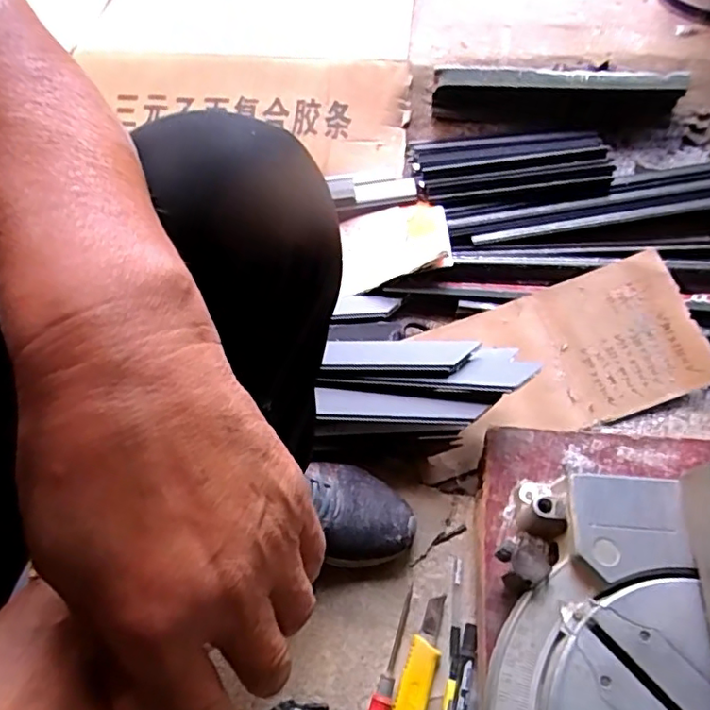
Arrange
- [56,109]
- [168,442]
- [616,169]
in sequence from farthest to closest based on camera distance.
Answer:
[616,169], [56,109], [168,442]

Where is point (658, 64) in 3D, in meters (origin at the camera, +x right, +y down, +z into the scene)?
(0.461, -0.440, 0.908)

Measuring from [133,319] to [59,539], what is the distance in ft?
0.239

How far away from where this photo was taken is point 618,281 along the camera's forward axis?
75.3cm

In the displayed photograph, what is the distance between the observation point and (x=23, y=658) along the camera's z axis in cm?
20.3

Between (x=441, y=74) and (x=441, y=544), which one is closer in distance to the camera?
(x=441, y=544)

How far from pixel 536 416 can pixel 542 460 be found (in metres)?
0.055

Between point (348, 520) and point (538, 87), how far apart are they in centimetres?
68.3

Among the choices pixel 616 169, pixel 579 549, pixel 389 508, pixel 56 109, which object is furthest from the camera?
pixel 616 169

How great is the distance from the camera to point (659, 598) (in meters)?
0.534

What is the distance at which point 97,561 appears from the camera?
175 mm

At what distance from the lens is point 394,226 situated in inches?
32.86

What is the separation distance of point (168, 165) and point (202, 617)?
230mm

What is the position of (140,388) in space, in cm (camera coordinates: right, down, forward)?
(-6.9, 1.1, 18.4)

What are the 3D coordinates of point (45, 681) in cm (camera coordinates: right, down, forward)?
(-11.0, 11.6, 20.0)

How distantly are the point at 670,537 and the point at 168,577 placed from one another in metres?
0.535

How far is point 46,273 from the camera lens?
0.619 ft

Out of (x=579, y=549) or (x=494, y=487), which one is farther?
(x=494, y=487)

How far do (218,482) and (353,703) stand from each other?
512 millimetres

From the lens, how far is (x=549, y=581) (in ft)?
1.835

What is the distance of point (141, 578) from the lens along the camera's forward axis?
175 mm

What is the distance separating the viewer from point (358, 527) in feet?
2.036

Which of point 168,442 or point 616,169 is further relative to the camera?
point 616,169
